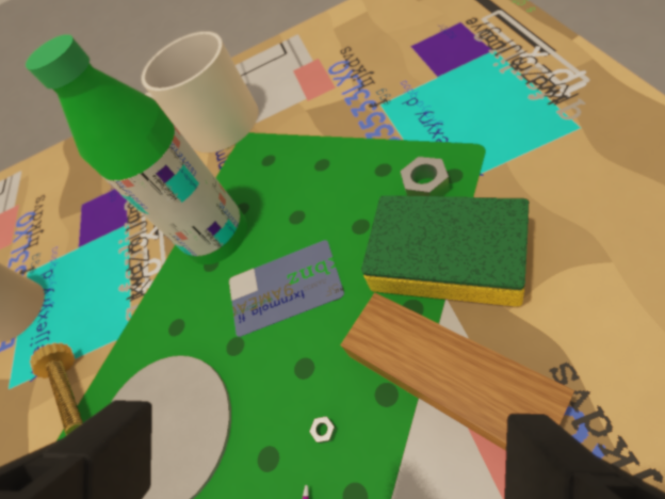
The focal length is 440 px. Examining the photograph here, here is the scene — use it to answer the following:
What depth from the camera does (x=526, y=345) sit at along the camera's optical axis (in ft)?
0.855

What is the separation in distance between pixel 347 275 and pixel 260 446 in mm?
128

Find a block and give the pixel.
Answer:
(451, 370)

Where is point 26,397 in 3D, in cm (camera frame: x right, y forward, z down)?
(-24.8, 35.3, 12.0)

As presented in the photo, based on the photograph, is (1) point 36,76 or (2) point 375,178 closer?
(1) point 36,76

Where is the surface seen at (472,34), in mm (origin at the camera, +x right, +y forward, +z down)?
(138, 429, -211)

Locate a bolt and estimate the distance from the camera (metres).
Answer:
(55, 369), 0.334 metres

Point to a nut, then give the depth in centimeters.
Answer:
[317, 428], 26.7 centimeters

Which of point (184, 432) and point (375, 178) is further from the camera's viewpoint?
point (375, 178)

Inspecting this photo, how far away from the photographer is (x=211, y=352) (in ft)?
1.060

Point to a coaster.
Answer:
(182,424)

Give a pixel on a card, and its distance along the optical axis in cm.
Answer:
[285, 288], 33.3 cm

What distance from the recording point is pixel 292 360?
30.0cm

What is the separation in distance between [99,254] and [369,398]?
0.302 m

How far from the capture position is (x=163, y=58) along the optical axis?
1.433ft

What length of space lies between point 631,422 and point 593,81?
0.865ft

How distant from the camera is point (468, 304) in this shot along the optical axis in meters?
0.285

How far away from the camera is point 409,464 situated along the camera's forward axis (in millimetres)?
245

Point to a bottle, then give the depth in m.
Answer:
(141, 153), 0.272 m

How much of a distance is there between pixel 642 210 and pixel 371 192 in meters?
0.186

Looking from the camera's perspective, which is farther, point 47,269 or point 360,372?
point 47,269

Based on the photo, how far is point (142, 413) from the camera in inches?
3.61

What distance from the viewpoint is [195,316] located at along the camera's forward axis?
0.345 meters
